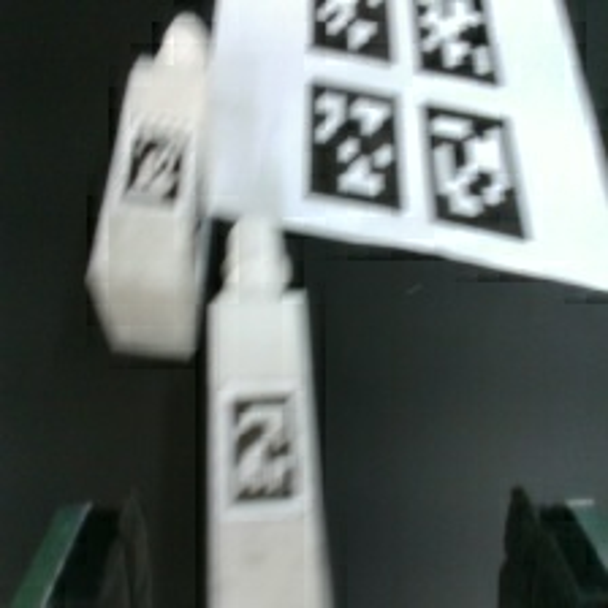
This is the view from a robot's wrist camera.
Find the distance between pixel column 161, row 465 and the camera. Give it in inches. Approx. 6.2 inches.
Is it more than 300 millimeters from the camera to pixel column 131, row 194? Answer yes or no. No.
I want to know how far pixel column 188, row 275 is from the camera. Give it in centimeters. Approx. 15.6 centimeters.
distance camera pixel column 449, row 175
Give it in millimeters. Approx. 214 millimeters.
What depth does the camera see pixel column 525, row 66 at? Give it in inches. Approx. 9.7 inches.
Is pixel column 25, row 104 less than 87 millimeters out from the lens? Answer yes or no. No.
